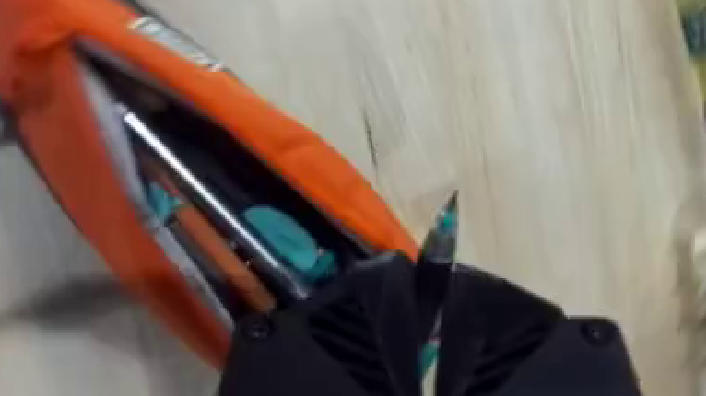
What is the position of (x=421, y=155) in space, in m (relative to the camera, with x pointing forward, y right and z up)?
(0.375, 0.038, 0.023)

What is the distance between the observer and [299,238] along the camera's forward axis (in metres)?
0.324

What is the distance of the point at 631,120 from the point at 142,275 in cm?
30.8

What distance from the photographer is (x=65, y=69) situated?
0.790 feet

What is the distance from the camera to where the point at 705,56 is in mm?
418

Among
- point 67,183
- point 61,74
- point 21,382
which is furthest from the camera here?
point 21,382

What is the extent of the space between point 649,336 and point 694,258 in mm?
58

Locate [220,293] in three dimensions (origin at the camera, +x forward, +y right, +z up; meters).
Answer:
(0.304, -0.058, -0.043)

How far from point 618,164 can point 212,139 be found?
0.250 m

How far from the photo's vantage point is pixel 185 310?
262 mm

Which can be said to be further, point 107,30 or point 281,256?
point 281,256

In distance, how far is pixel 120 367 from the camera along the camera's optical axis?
0.327 meters

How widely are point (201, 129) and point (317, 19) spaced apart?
3.80 inches

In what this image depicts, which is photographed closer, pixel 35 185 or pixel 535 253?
pixel 35 185

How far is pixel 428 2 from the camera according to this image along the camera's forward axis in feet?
1.249

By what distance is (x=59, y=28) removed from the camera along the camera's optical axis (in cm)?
23.7

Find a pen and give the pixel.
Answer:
(437, 251)

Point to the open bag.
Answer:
(157,186)

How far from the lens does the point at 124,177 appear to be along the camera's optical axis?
0.807 ft
